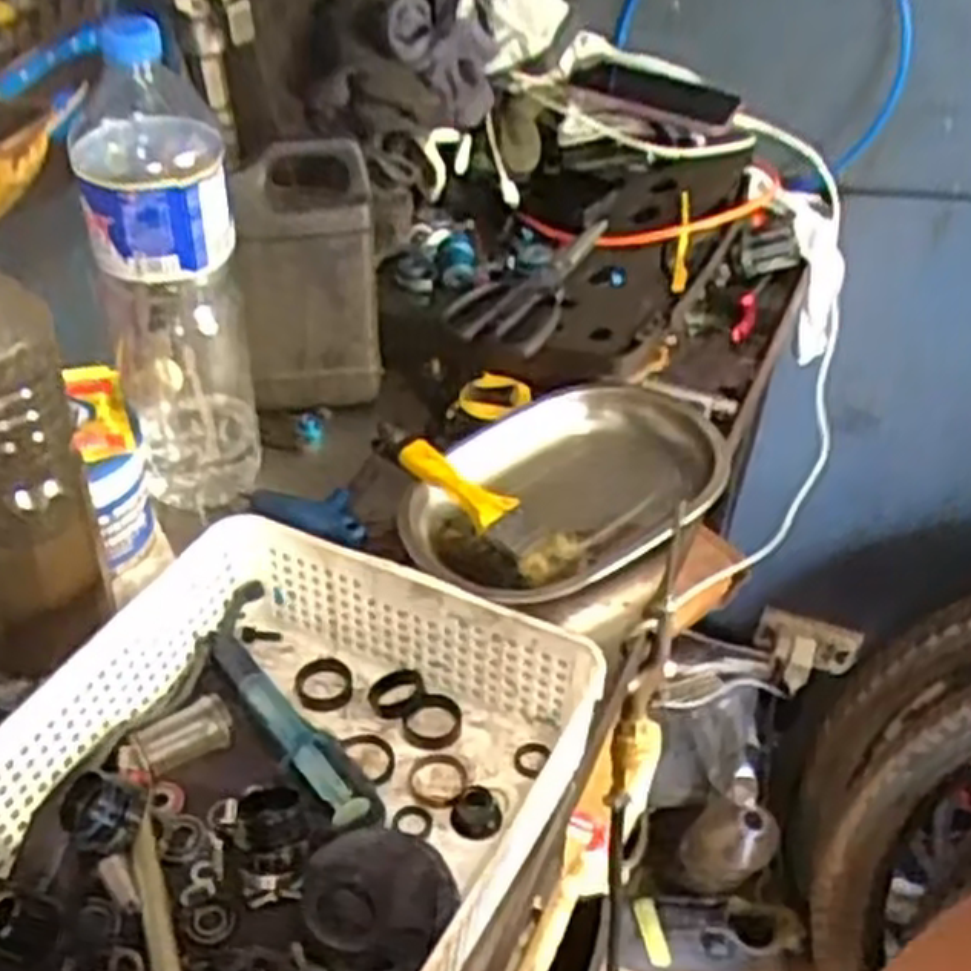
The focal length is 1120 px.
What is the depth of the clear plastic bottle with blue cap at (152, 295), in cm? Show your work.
Edges: (112, 17), (227, 509)
Actual span ≈ 32.2 cm
Span in the image = sqrt((227 - 112)^2 + (509 - 17)^2) = 505 px
Depth = focal length * actual span / span in the image = 1120 * 32.2 / 505 = 71.4 cm
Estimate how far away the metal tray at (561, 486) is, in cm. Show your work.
Edges: (417, 567), (706, 417)
Actual span ≈ 22.1 cm
Span in the image = sqrt((706 - 417)^2 + (567 - 417)^2) = 326 px
Depth = focal length * actual span / span in the image = 1120 * 22.1 / 326 = 75.9 cm
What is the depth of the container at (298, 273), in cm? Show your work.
Edges: (298, 139), (313, 408)
Actual span ≈ 19.7 cm
Span in the image = sqrt((313 - 298)^2 + (408 - 139)^2) = 269 px
Depth = focal length * actual span / span in the image = 1120 * 19.7 / 269 = 82.0 cm
